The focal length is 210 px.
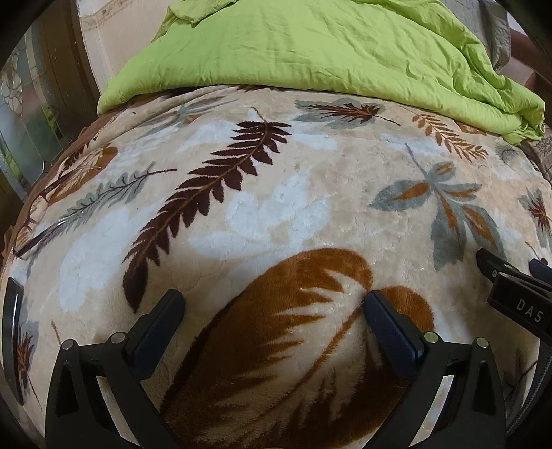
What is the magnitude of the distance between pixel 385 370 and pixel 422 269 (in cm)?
6.9

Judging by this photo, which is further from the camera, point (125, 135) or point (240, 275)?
point (125, 135)

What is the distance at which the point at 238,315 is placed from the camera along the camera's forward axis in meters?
0.100

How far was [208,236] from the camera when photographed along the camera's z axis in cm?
13.2

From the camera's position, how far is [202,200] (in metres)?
0.150

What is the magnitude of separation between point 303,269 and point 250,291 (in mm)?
32

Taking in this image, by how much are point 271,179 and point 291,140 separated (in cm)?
6.8

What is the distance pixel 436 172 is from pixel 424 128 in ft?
0.423

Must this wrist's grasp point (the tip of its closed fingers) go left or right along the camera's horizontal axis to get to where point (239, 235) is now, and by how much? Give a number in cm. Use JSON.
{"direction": "left", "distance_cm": 2.2}

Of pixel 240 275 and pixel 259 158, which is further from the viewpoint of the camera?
pixel 259 158

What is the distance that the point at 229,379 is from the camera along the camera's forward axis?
78 mm

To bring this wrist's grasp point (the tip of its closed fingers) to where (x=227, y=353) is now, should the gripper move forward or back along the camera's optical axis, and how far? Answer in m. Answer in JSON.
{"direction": "back", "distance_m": 0.044}

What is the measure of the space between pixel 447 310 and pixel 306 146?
0.186 m

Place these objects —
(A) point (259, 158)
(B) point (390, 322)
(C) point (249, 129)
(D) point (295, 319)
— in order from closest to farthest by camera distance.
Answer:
1. (B) point (390, 322)
2. (D) point (295, 319)
3. (A) point (259, 158)
4. (C) point (249, 129)

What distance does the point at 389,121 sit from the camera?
0.241 metres

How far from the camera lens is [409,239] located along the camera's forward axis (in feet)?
0.416

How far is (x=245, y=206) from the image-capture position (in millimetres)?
149

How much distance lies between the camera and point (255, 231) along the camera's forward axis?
5.33 inches

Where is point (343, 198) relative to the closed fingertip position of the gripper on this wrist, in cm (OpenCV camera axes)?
(5.2, -5.8, 2.2)

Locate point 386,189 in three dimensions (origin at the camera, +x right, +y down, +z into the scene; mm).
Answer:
(93, -34, 158)

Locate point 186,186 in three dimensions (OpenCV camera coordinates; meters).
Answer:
(-0.070, -0.034, 0.156)

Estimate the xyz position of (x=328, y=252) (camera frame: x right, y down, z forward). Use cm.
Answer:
(3.2, 1.4, 12.5)

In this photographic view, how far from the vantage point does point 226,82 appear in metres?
0.329

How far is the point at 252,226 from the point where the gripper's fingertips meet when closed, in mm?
41

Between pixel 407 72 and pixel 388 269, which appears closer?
pixel 388 269

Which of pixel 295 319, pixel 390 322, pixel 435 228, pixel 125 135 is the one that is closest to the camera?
pixel 390 322

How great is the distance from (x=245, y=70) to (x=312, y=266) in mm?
374
